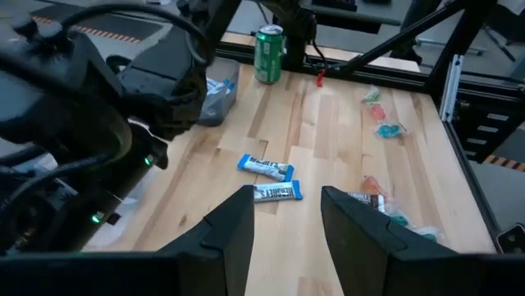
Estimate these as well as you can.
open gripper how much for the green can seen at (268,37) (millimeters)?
61
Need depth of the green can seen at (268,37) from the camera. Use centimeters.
56.9
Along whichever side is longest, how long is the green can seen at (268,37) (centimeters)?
12.7
